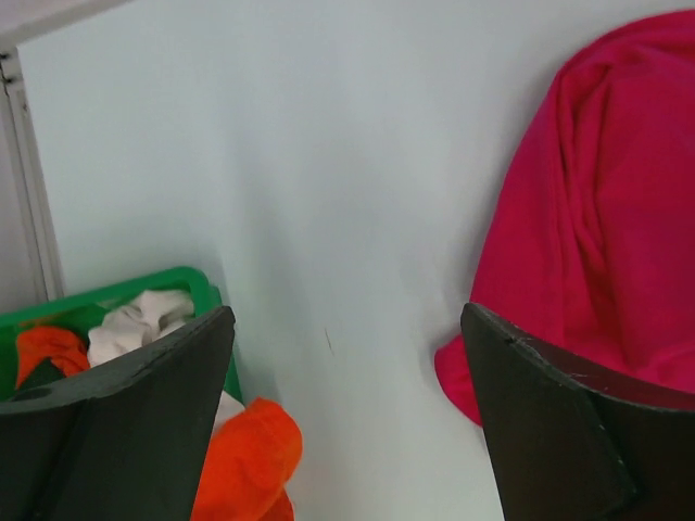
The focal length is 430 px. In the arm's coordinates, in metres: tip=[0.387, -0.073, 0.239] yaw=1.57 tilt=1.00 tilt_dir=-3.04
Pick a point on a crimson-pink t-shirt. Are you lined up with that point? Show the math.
Crimson-pink t-shirt: pixel (608, 217)
Spot straight below the gripper: (387, 311)
Gap right in the picture ≈ 0.163 m
Gap up in the picture ≈ 0.066 m
Picture right, in the arm's axes = (cos(yaw), sin(yaw)) = (cos(1.57), sin(1.57)) = (0.001, 1.000)
Picture up, in the arm's axes = (-sin(yaw), cos(yaw)) = (-1.000, 0.001)
Move = gap right × picture right + gap up × picture up = 0.163 × (0.001, 1.000) + 0.066 × (-1.000, 0.001) = (-0.066, 0.163) m
Target = tip + move = (0.387, -0.073) + (-0.066, 0.163) = (0.321, 0.090) m
Distance to move = √((-0.066)² + 0.163²) = 0.176 m
Lined up (within 0.02 m)? 0.176 ≥ 0.02, so no
